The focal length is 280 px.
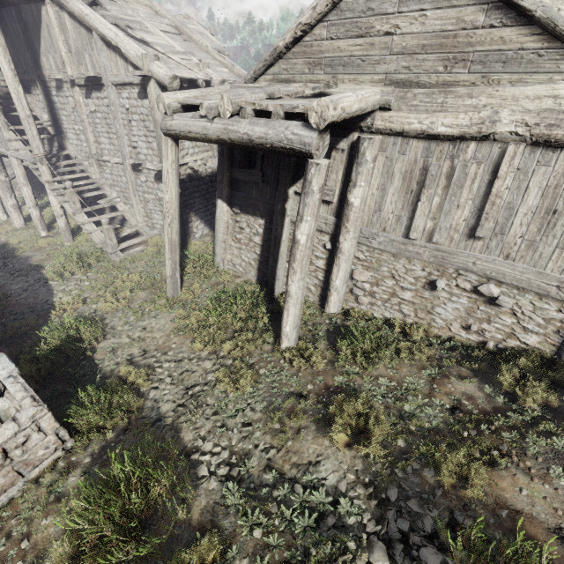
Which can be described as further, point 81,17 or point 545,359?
point 81,17

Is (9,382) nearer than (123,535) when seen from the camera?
No

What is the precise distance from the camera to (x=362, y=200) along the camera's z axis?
665 cm

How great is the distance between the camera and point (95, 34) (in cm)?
1005

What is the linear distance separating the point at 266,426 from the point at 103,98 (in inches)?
538

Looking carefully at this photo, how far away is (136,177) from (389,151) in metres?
10.8

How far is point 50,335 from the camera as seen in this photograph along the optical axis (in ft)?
25.0

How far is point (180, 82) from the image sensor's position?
9789 millimetres

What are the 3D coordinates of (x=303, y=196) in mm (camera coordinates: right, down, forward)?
(402, -1583, 5250)

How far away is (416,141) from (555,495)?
6.07 m

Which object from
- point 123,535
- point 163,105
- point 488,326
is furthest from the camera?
point 163,105

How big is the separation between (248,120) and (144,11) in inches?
500

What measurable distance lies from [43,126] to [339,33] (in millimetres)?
14352

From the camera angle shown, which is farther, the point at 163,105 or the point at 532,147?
the point at 163,105

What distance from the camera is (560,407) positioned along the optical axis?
461 cm

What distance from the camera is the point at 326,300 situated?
8086 millimetres

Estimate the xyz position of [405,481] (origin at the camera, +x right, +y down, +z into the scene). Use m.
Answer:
(1.74, 2.80, 3.95)

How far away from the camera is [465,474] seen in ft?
12.6

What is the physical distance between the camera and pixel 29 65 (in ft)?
41.5

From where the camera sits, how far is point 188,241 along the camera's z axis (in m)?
12.6

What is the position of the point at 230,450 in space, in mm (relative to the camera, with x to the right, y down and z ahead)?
(-890, 2915, 4871)

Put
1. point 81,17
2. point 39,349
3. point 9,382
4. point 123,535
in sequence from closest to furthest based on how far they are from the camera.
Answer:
point 123,535
point 9,382
point 39,349
point 81,17

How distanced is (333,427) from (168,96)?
8026 mm
